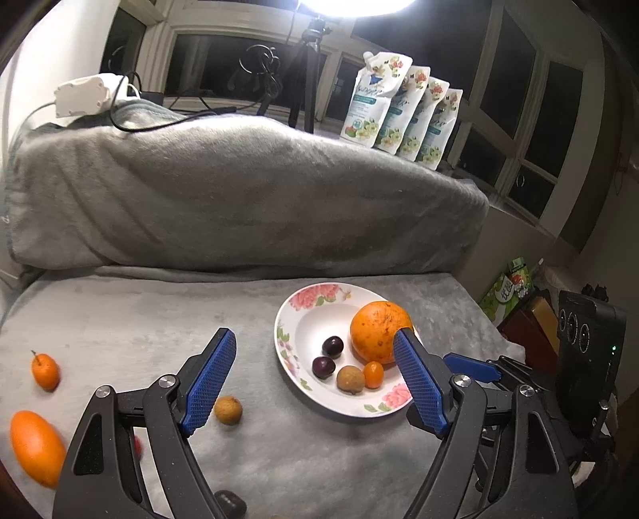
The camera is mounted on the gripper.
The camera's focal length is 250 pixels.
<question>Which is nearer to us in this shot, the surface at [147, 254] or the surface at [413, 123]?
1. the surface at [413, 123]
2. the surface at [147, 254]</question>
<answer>2</answer>
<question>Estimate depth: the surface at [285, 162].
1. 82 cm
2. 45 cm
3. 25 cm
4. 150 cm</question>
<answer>3</answer>
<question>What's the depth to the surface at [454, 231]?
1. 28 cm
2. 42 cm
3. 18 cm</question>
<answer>2</answer>
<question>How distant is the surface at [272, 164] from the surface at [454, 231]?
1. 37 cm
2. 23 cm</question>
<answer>1</answer>
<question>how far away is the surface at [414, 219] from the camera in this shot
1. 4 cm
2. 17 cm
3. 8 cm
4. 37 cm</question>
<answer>4</answer>
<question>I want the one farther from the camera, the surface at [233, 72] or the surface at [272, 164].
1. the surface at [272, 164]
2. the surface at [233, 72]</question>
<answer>2</answer>
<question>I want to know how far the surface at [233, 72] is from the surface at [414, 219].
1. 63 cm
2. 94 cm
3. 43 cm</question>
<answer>2</answer>
